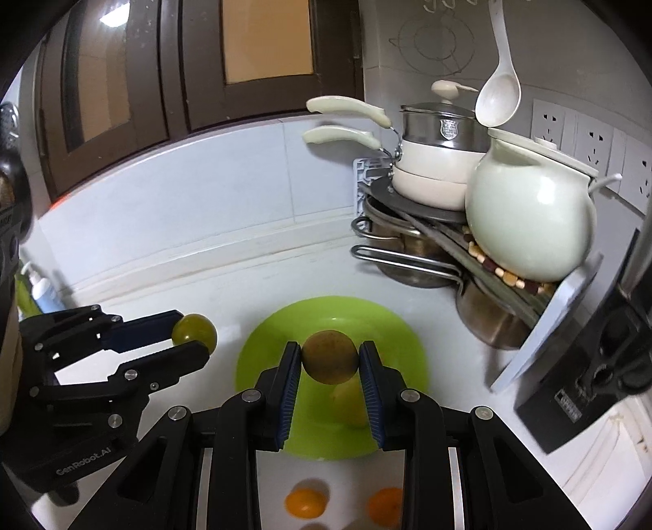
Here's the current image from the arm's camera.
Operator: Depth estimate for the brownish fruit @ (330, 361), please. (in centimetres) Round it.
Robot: 11
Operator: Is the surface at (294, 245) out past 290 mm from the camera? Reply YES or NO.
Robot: YES
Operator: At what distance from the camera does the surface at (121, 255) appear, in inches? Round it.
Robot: 15
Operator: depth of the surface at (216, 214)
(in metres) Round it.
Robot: 0.42
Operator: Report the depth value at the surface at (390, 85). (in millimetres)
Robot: 356
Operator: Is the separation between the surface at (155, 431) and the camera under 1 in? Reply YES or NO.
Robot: NO
